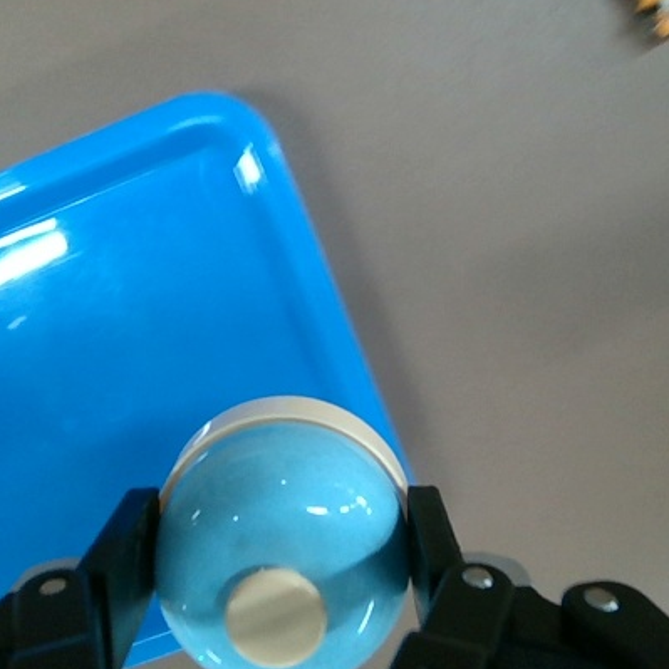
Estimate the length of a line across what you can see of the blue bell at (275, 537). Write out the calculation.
Actual size ~ 5.4 cm
Edges: (156, 537), (406, 537)
Apparent size = 406 - 156 = 250 px
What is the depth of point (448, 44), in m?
0.323
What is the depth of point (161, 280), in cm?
34.1
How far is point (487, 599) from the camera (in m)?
0.107
